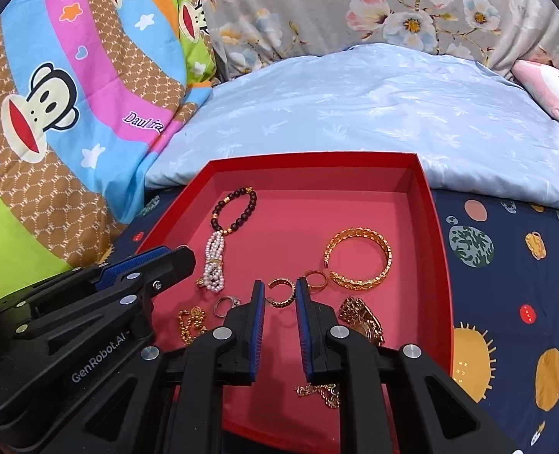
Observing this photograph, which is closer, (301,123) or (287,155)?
(287,155)

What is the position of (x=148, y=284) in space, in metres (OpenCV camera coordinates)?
(-0.062, 0.027, 0.098)

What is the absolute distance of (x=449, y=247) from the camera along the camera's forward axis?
170mm

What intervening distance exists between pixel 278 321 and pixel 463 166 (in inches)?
9.51

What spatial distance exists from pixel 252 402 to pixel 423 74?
2.629 ft

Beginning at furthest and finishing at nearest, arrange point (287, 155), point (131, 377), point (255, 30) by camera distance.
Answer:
point (255, 30), point (287, 155), point (131, 377)

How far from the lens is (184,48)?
1.946 feet

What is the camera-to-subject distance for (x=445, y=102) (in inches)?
13.09

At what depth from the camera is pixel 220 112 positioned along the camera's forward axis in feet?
1.559

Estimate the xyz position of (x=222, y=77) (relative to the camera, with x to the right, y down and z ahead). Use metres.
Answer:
(-0.231, -0.608, 0.809)

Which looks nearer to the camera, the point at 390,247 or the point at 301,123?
the point at 390,247

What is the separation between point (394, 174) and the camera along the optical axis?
0.715 ft

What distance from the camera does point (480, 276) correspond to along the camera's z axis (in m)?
0.142

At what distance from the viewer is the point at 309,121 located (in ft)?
1.088

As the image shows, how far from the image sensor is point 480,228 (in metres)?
0.172

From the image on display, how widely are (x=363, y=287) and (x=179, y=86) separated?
616 millimetres

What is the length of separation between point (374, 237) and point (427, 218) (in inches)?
2.01

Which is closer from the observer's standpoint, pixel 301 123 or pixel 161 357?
pixel 161 357

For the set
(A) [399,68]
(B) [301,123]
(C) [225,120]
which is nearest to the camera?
(B) [301,123]

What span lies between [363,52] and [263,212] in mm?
832

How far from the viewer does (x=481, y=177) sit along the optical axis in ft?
0.601

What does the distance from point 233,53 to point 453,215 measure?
103.5 centimetres

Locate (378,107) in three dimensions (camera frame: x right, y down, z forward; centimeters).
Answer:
(16.2, -19.6, 33.0)
